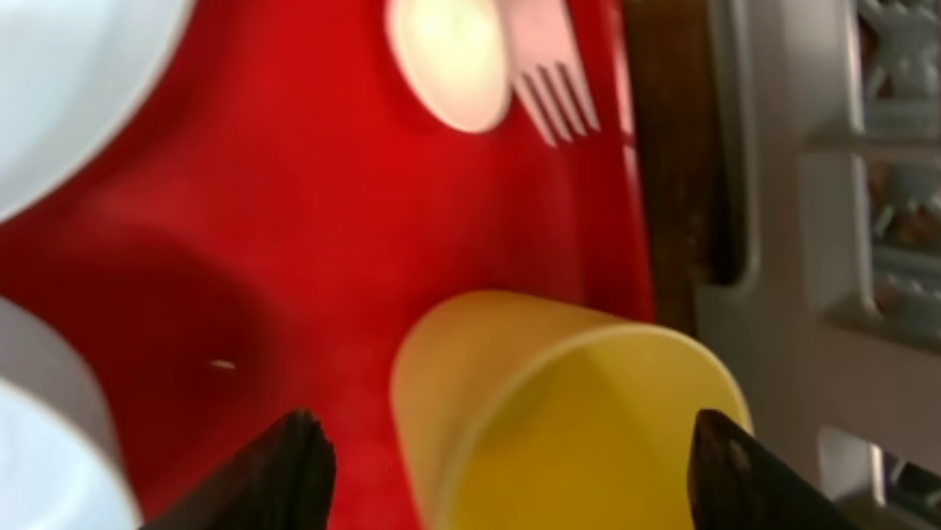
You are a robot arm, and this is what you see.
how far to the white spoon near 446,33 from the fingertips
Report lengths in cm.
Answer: 13.2
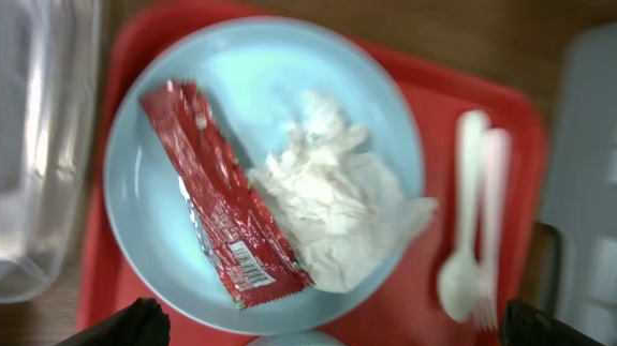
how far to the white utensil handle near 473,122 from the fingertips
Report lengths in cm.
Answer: 20.7
